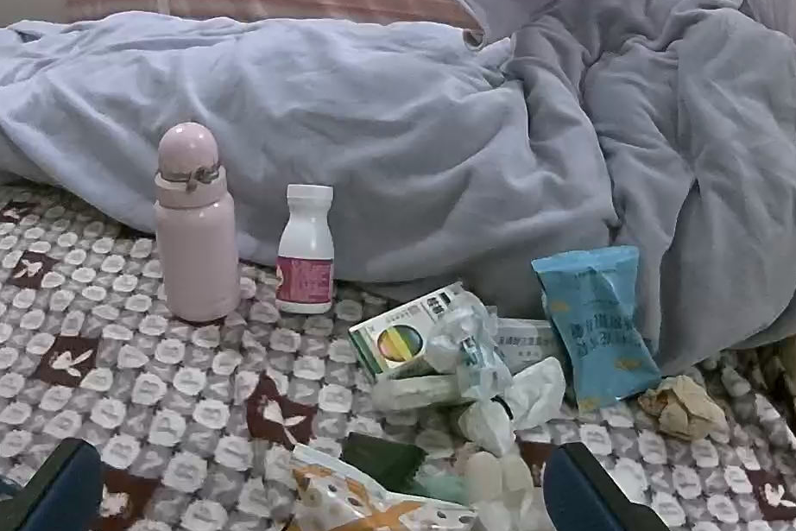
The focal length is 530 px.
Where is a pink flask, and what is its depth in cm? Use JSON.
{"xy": [194, 222], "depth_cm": 40.0}
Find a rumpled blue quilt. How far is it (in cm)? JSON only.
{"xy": [417, 137], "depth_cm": 41.3}
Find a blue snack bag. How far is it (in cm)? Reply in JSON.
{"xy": [594, 318], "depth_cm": 35.1}
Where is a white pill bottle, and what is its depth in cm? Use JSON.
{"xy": [305, 249], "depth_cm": 44.2}
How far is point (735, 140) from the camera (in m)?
0.321
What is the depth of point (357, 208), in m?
0.447
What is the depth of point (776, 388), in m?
0.342
